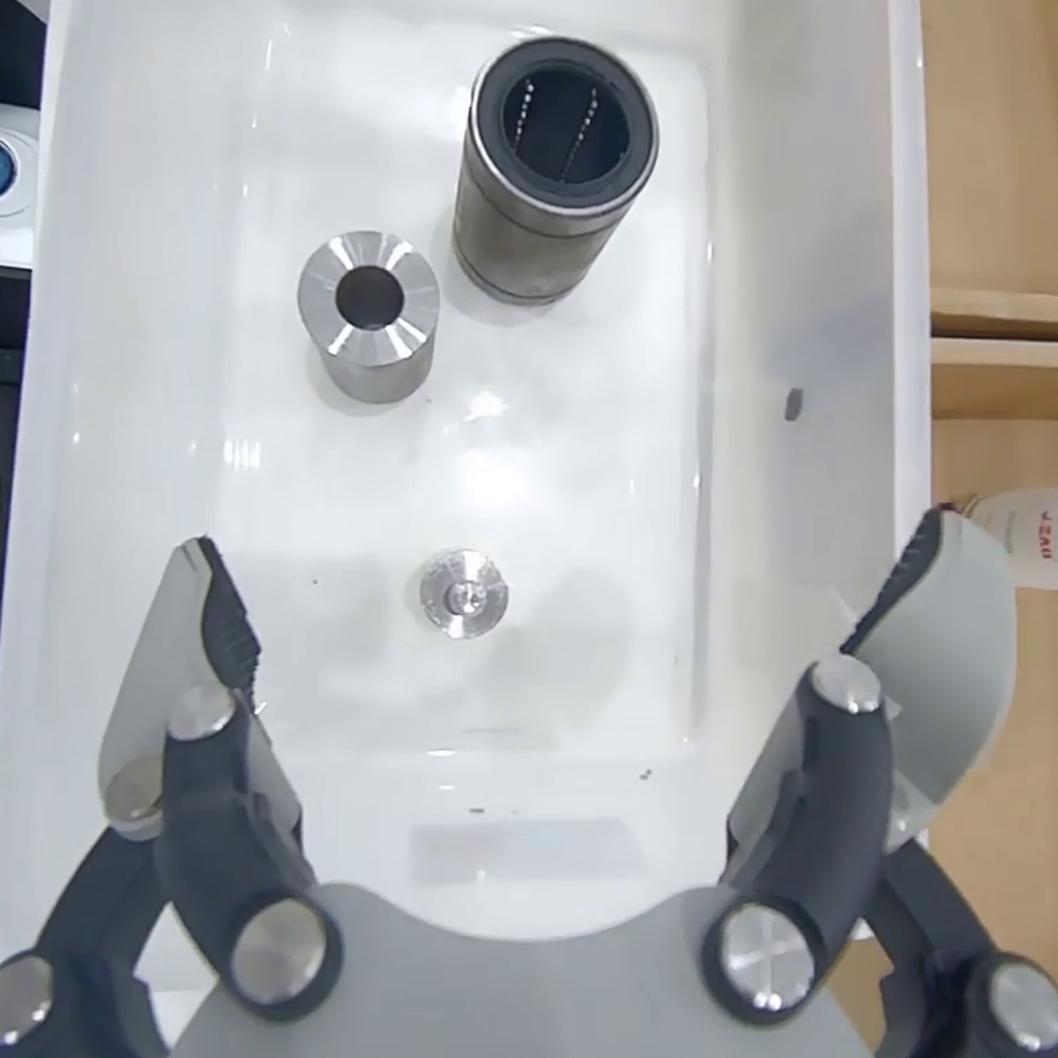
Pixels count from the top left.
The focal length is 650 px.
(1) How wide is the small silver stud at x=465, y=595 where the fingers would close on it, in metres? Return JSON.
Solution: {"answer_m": 0.029}
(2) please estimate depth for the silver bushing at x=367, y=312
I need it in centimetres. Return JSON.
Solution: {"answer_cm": 18.4}
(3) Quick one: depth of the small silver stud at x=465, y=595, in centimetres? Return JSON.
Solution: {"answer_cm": 22.7}
